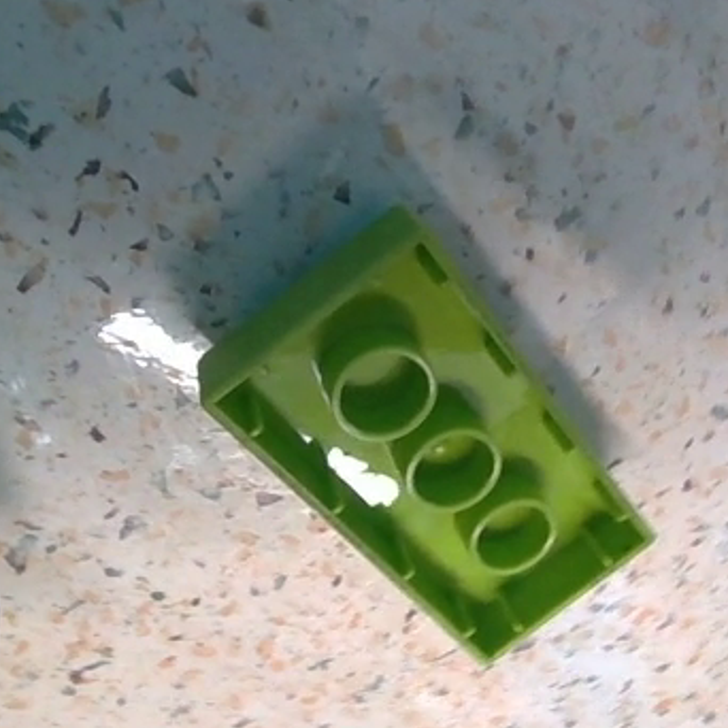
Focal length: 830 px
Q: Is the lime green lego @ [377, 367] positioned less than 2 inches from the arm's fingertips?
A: yes
